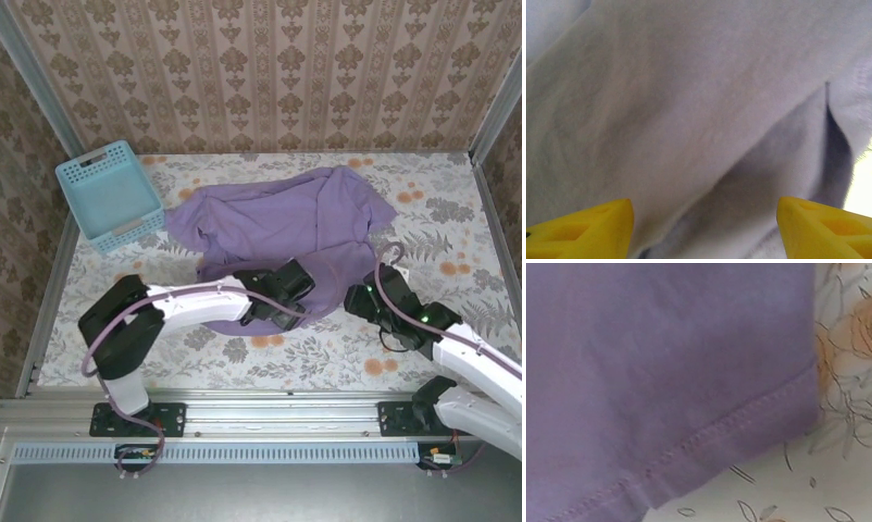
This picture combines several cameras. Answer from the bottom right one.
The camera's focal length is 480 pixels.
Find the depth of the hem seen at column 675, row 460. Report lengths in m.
Around 0.175 m

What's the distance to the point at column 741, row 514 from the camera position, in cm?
Around 17.9 cm

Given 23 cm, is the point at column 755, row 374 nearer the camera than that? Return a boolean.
True

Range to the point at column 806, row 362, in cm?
Around 17.4 cm

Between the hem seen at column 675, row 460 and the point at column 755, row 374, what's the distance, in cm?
Around 4.3 cm

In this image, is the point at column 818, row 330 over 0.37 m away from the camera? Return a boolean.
False

